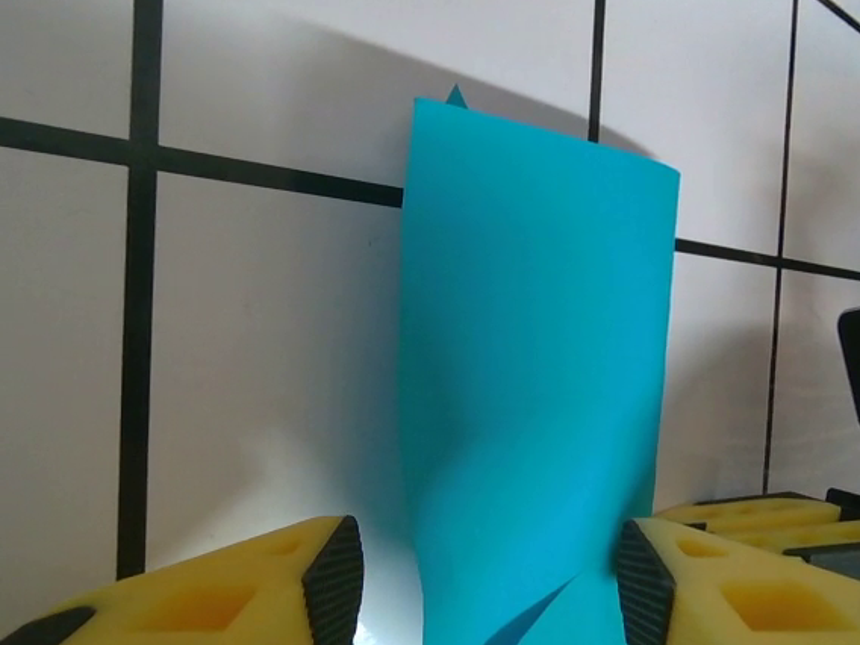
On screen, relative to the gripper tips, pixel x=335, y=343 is higher.
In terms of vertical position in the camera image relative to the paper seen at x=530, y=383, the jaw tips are further down.
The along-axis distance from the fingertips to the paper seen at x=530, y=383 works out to 0.04 meters.
